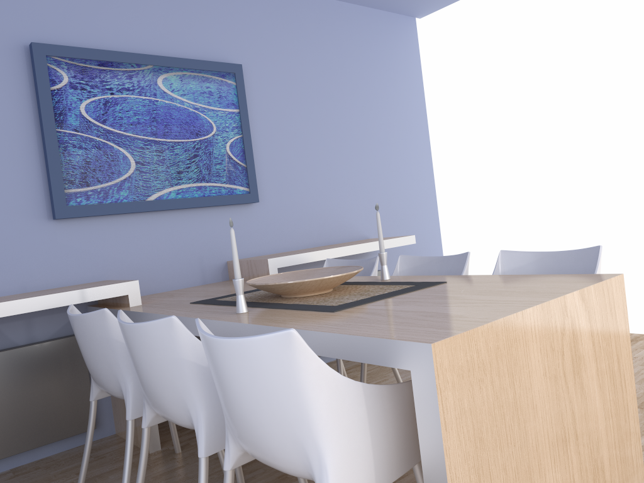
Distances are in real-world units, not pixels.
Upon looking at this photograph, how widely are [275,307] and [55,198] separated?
1518 mm

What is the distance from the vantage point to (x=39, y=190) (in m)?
2.87

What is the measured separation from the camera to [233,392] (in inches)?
51.9

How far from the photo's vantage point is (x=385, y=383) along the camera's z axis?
11.0 feet

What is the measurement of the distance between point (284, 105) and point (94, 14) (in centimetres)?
133

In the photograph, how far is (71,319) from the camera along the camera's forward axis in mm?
2190

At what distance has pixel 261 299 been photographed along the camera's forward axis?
233 centimetres

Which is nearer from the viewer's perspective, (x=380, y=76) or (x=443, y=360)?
(x=443, y=360)

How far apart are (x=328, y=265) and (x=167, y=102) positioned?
1348 mm

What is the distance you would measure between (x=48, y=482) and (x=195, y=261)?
4.59 feet

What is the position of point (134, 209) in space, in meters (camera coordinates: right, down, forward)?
(-1.05, -0.18, 3.11)

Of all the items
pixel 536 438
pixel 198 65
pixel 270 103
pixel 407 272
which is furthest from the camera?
pixel 270 103

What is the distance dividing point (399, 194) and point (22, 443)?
3.16m

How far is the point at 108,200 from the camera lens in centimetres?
303

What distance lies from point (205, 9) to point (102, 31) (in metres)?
0.71

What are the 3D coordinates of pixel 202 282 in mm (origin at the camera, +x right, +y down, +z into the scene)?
(-735, 250, 3438)

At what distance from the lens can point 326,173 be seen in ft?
13.5

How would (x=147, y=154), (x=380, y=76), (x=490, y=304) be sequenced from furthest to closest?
(x=380, y=76) > (x=147, y=154) > (x=490, y=304)

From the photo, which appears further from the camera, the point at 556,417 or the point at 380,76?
the point at 380,76

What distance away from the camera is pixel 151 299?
295 centimetres

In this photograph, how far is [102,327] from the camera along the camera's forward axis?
6.82 ft

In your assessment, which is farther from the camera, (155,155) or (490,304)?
(155,155)

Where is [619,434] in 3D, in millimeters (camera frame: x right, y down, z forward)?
(936, 607, 1756)
